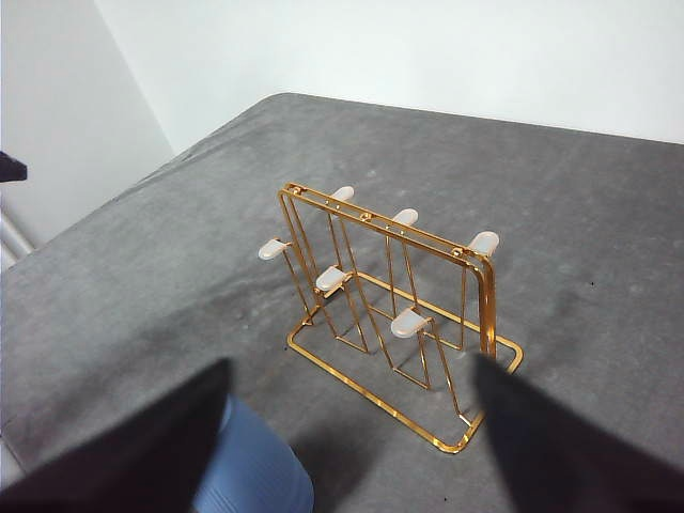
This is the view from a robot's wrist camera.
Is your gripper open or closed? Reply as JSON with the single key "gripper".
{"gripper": "open"}
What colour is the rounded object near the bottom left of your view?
Blue
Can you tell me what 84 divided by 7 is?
12
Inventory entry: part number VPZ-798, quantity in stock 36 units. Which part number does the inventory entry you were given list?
The inventory entry lists part number VPZ-798.
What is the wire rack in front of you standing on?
A grey, flat surface
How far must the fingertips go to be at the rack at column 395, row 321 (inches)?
8.8
